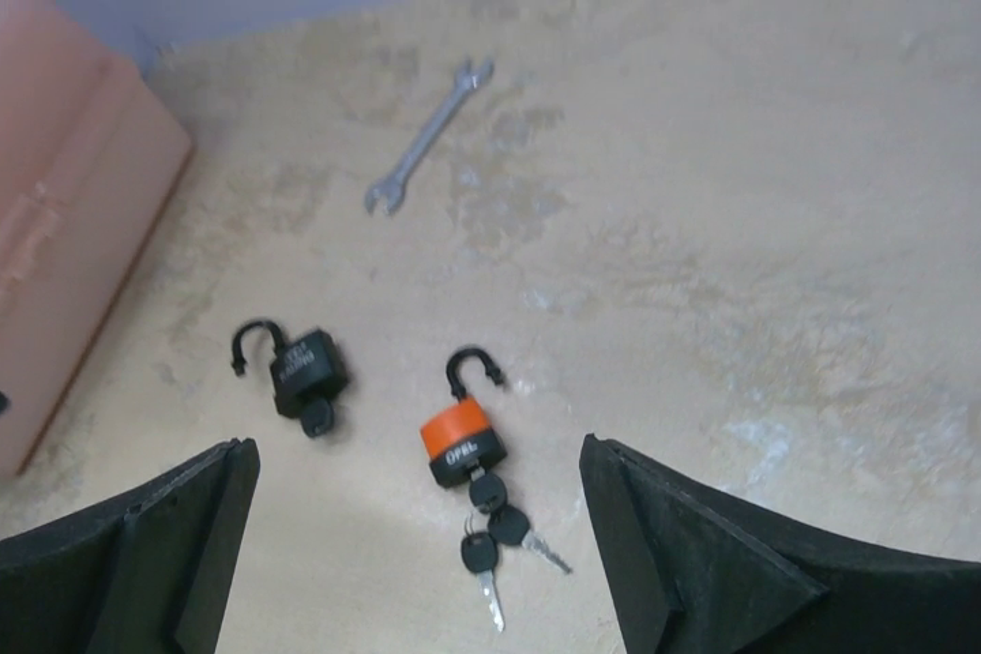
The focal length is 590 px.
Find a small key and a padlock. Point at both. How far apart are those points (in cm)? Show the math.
Small key: at (510, 527), depth ≈ 34.5 cm
Padlock: at (308, 371), depth ≈ 42.5 cm
Offset in the image plane ≈ 15.9 cm
Depth offset = 42.5 − 34.5 = 8.0 cm
Distance = √(offset in the image plane² + depth offset²) = √(15.9² + 8.0²) = 17.8 cm
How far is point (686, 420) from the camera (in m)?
0.334
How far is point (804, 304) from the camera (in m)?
0.333
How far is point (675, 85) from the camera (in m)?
0.433
